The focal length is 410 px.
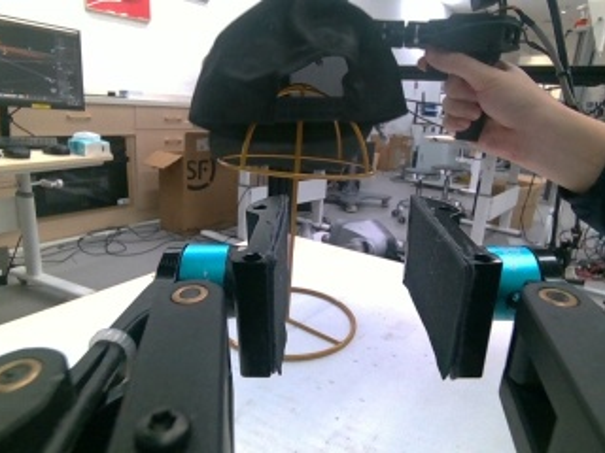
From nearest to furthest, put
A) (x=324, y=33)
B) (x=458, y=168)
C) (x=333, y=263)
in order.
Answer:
1. (x=324, y=33)
2. (x=333, y=263)
3. (x=458, y=168)

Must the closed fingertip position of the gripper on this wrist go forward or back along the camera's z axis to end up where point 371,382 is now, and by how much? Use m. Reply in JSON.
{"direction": "forward", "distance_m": 0.258}

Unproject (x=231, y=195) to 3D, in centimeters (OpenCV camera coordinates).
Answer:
(-49.4, -21.8, 288.8)

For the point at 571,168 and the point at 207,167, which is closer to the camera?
the point at 571,168

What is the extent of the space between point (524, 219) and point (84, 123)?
10.446ft

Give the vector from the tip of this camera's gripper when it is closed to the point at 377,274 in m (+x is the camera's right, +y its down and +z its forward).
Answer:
(0.101, 0.065, 0.505)

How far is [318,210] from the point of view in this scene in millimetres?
3136

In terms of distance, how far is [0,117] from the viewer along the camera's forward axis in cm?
169.1

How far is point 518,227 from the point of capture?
322.3 cm

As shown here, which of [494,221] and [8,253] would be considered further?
[494,221]

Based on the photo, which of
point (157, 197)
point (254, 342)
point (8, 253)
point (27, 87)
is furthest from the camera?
point (157, 197)

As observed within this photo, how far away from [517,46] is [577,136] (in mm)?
92

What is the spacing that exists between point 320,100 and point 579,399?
0.385 meters

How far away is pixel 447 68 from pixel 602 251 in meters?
2.814

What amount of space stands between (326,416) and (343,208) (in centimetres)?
348.1

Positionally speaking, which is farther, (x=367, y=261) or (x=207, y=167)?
(x=207, y=167)

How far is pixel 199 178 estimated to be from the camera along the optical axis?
8.776 ft

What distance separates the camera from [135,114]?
2709 millimetres

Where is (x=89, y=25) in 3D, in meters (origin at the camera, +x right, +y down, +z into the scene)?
(-1.527, -1.447, 2.962)

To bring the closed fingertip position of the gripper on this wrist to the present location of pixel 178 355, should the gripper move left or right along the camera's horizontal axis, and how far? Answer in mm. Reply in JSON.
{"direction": "left", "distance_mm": 30}

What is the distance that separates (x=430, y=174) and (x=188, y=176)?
87.77 inches

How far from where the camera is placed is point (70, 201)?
252.6cm

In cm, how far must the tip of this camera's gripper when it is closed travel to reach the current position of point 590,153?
29.9

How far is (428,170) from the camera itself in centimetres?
368.4

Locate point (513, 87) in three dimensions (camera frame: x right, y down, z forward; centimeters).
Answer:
(17.2, -11.3, 32.9)

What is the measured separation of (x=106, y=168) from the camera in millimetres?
2659

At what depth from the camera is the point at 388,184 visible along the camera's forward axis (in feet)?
14.869
